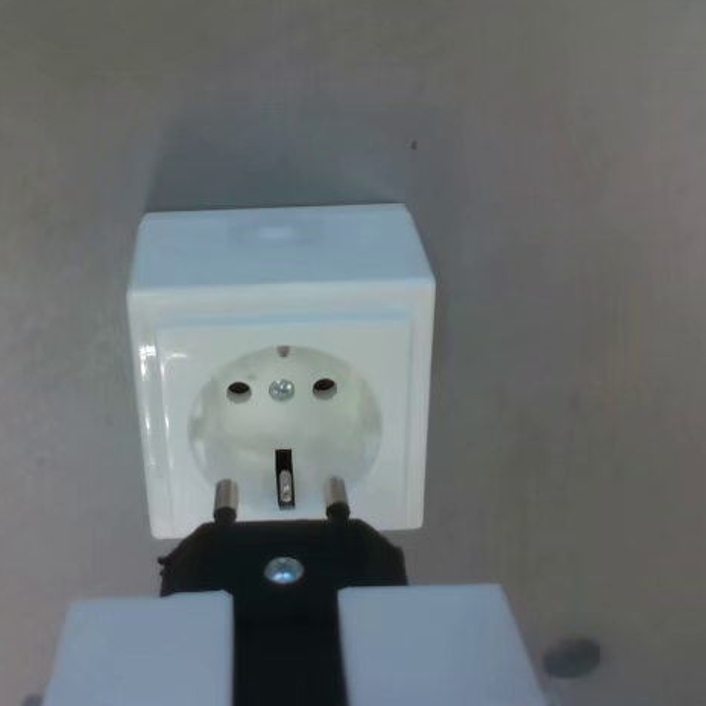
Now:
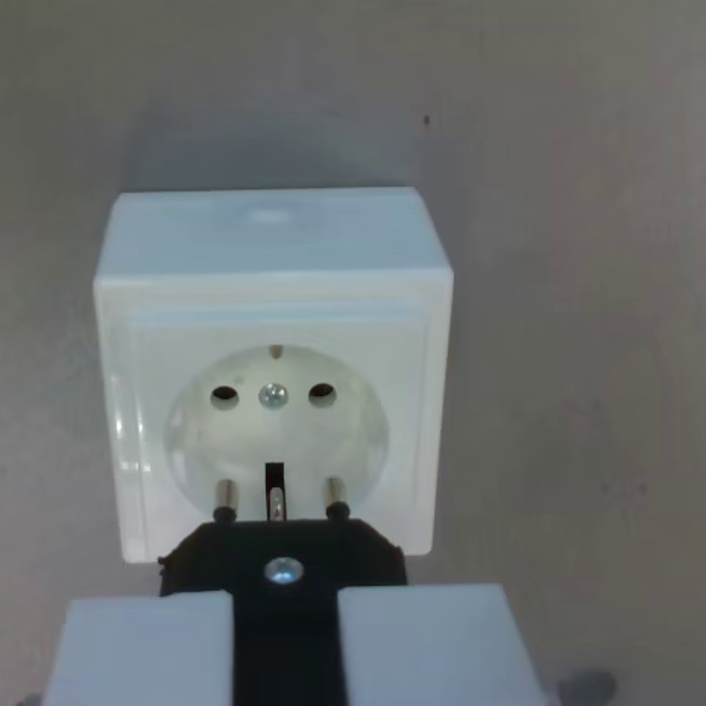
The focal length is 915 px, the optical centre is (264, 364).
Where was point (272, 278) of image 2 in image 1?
[279, 290]
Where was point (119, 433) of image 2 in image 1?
[148, 429]
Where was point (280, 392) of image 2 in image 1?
[287, 386]
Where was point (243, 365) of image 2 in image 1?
[255, 363]
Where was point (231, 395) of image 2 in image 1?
[245, 390]
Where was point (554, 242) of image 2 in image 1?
[532, 250]
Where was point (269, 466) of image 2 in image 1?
[279, 452]
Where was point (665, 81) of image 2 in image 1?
[627, 107]
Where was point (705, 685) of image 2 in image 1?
[683, 651]
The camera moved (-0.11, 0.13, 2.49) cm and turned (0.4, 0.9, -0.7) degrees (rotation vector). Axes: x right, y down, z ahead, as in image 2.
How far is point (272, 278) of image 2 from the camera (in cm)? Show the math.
In image 1: (279, 290)
Lens distortion: small
Corrected for the turn = (279, 290) rotated by (-0.4, -0.9, 0.7) degrees = (265, 297)
Disparity in y = 297 - 278 = 19 px
Pixels from centre = 297 - 364 = -67 px
Depth = (focal length * move down - pixels from centre * move ahead) / disparity = (915 * 0.13 - (-67) * 2.49) / 19 = (118.95 - (-166.83)) / 19 = 285.78 / 19 = 15.0 cm
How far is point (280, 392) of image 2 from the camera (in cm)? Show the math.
In image 1: (287, 386)
Lens distortion: small
Corrected for the turn = (287, 386) rotated by (-0.4, -0.9, 0.7) degrees = (272, 393)
Disparity in x = 272 - 280 = -8 px, too small to triangulate
Depth ≈ 17.4 cm
